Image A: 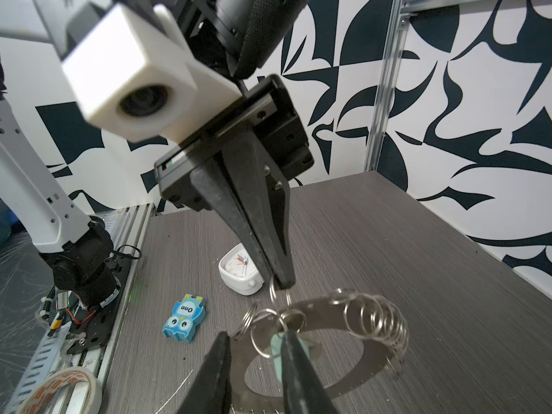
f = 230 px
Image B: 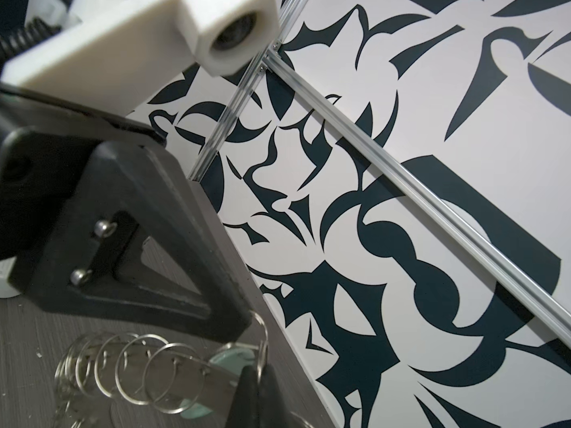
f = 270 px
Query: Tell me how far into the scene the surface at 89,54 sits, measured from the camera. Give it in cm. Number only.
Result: 8
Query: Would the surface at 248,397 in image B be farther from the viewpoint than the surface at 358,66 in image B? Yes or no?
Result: no
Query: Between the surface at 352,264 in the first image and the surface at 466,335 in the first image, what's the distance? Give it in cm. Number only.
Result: 18
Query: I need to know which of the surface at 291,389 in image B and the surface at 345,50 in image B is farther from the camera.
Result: surface at 345,50 in image B
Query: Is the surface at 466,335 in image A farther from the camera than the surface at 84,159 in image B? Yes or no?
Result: yes
